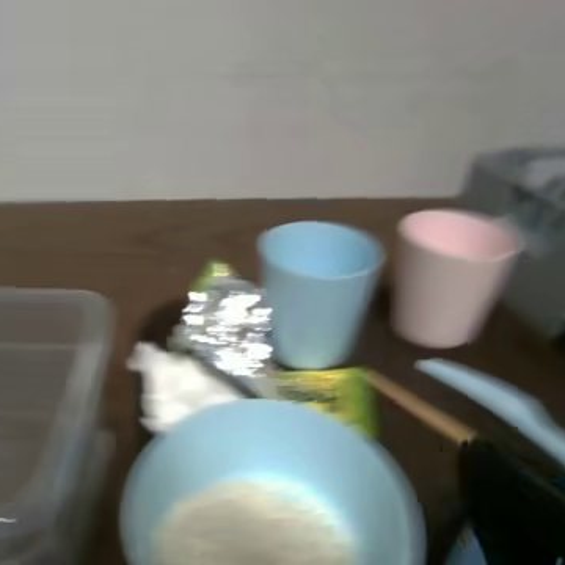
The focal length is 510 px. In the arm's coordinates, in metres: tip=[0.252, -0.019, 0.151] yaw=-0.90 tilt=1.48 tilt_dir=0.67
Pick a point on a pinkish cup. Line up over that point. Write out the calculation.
Pinkish cup: at (433, 300)
Spot straight below the gripper: below the picture
Error right in the picture ≈ 0.150 m
Error up in the picture ≈ 0.228 m
Picture right, in the arm's axes = (cos(yaw), sin(yaw)) = (cos(-0.90), sin(-0.90)) = (0.622, -0.783)
Picture up, in the arm's axes = (-sin(yaw), cos(yaw)) = (0.783, 0.622)
Move = error right × picture right + error up × picture up = 0.150 × (0.622, -0.783) + 0.228 × (0.783, 0.622) = (0.272, 0.024) m
New position = tip + move = (0.252, -0.019) + (0.272, 0.024) = (0.524, 0.005) m
Distance to move = √(0.272² + 0.024²) = 0.273 m
Lined up before moving (within 0.02 m)? 0.273 ≥ 0.02, so no
